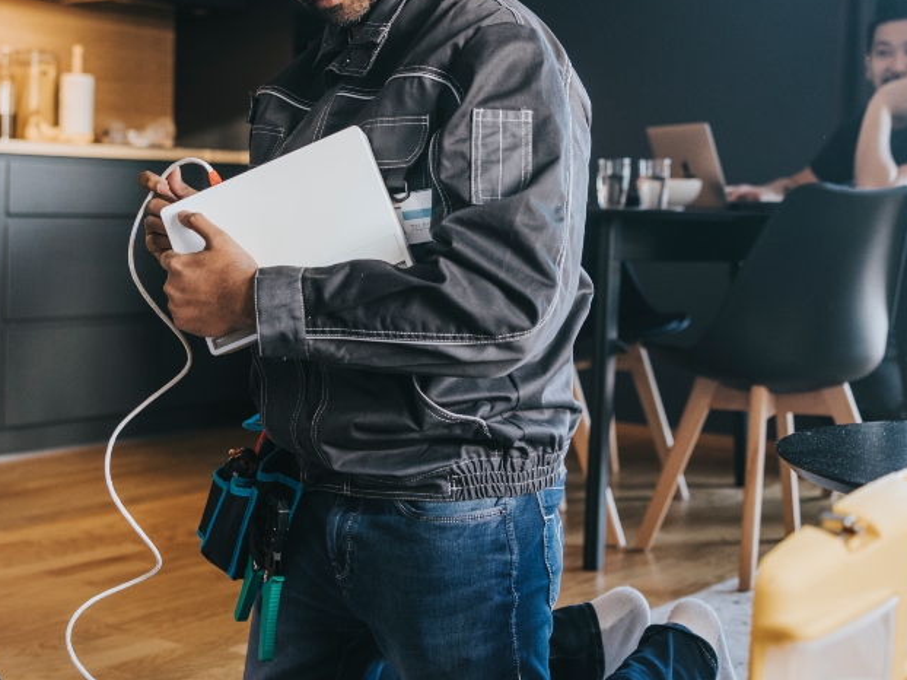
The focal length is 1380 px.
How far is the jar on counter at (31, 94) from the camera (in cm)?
460.2
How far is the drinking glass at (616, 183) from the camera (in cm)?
315.8
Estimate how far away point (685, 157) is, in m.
3.457
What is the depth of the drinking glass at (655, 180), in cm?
316.4
